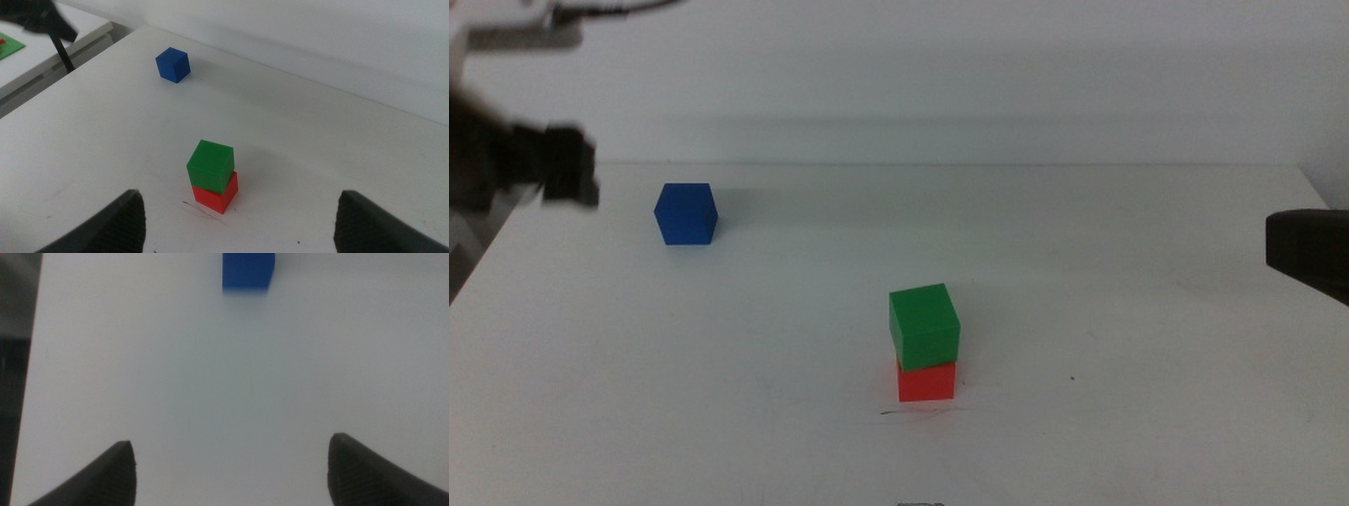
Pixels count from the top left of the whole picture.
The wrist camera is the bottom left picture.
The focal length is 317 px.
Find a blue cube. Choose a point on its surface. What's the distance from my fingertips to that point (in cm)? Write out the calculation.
Where the fingertips would meet: pixel (238, 457), depth ≈ 11.9 cm
Blue cube: pixel (247, 270), depth ≈ 30.8 cm
Ahead = object depth - fingertip depth = 30.8 - 11.9 = 18.9 cm
Right of the fingertips ≈ 1.5 cm
Down from the fingertips ≈ -13.5 cm
Straight-line distance = √(ahead² + right² + down²) = √(18.9² + 1.5² + (-13.5)²) = 23.3 cm
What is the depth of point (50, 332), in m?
0.344
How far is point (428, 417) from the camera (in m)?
0.325
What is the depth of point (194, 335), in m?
0.344
